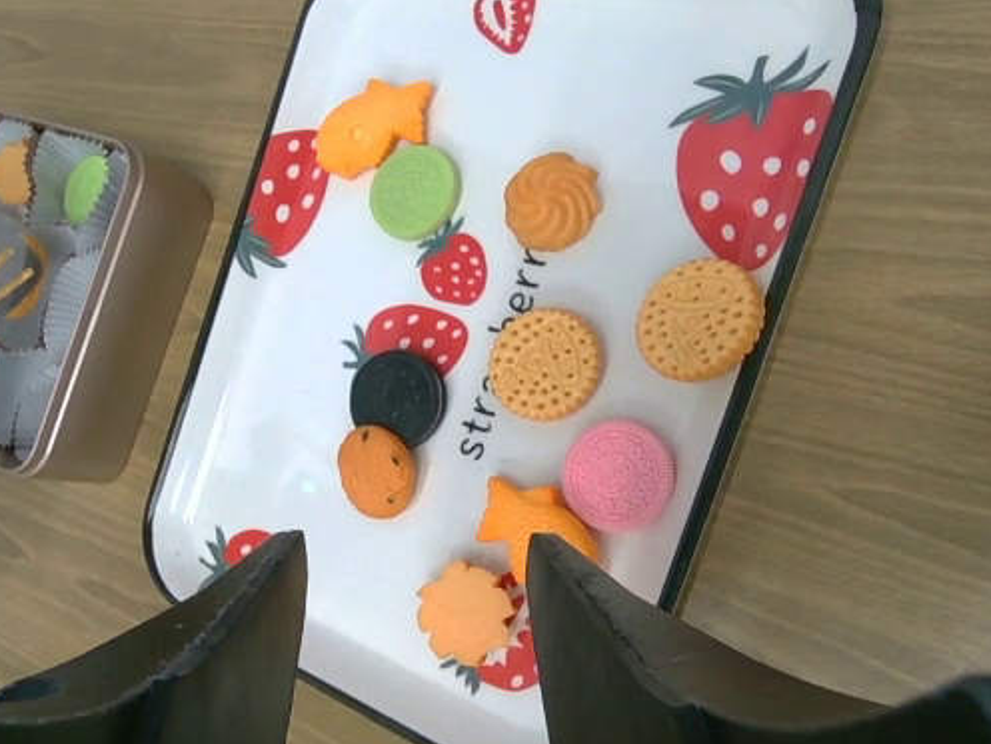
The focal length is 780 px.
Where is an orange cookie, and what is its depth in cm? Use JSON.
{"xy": [700, 321], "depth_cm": 28.8}
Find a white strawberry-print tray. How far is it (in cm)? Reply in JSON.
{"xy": [642, 79], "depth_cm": 32.3}
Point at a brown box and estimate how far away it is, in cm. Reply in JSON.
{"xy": [158, 229], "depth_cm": 40.4}
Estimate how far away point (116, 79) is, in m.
0.477
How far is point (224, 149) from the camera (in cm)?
43.1
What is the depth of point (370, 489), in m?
0.353
